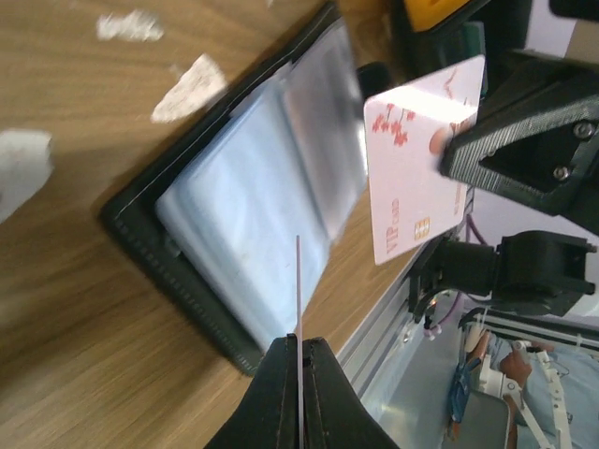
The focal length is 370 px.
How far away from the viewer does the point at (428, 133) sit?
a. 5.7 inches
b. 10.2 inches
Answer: a. 5.7 inches
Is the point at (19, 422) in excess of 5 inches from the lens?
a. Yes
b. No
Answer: b. No
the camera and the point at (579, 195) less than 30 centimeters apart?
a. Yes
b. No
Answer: a. Yes
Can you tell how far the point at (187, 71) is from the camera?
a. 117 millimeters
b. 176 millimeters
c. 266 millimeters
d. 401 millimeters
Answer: a. 117 millimeters
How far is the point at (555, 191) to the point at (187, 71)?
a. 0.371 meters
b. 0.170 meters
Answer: b. 0.170 meters
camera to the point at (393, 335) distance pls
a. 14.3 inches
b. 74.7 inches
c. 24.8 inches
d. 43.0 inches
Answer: a. 14.3 inches
